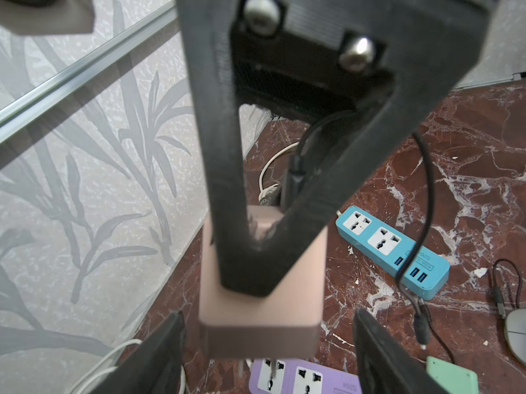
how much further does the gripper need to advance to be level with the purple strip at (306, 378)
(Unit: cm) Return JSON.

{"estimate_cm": 8.6}

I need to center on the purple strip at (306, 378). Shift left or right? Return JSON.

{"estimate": "right"}

